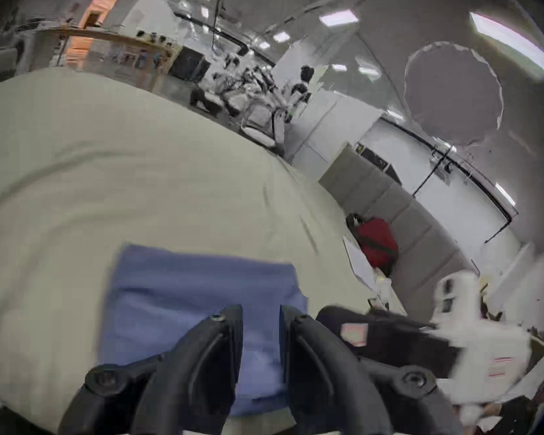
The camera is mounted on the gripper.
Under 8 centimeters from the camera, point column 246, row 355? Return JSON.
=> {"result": false}
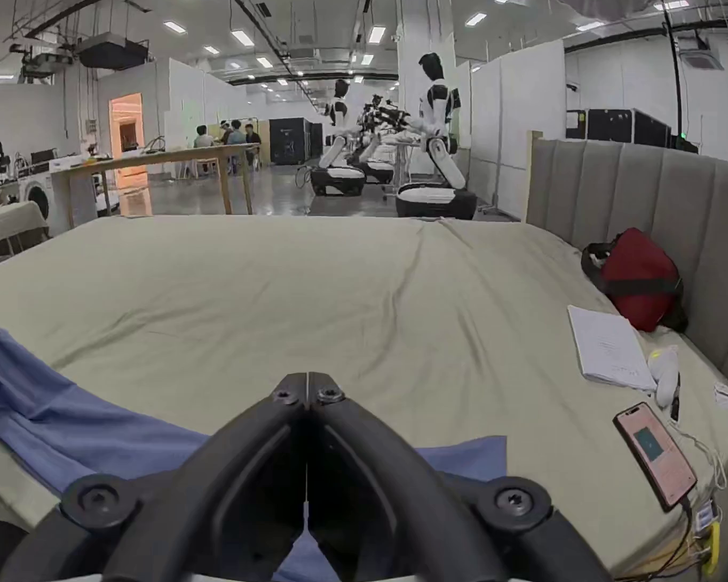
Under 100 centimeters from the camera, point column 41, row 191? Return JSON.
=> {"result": false}
